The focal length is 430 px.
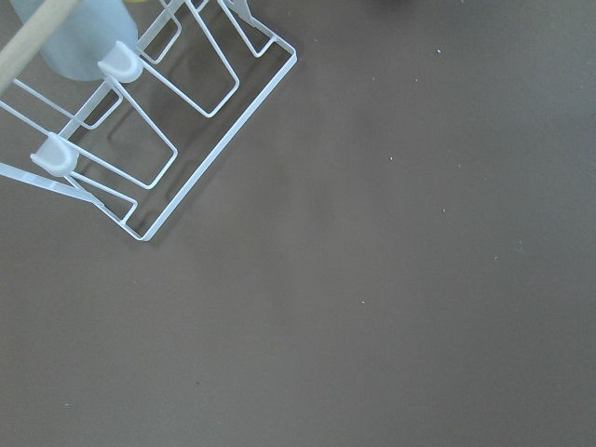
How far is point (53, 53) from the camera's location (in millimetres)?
312

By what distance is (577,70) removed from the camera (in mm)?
391

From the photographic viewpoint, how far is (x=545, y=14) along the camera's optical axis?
399 millimetres

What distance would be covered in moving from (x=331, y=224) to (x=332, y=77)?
0.140 m

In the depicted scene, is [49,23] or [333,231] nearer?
[49,23]

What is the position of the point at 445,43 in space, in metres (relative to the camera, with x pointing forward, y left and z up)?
(0.404, -0.137, 0.171)

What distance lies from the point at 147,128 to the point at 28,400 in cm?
27.8

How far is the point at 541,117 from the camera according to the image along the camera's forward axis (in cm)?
38.9

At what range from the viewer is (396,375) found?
0.375m

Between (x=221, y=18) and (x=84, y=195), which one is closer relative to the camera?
(x=84, y=195)

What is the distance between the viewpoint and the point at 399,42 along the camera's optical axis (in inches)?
16.06

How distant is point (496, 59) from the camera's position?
398 millimetres

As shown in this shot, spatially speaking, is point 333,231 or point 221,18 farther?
point 221,18

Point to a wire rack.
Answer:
(141,141)

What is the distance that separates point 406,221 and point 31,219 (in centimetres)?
35.7

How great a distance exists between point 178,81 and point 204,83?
26 mm

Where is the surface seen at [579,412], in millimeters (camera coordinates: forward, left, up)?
(360, -235, -156)

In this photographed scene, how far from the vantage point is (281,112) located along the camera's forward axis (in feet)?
1.344
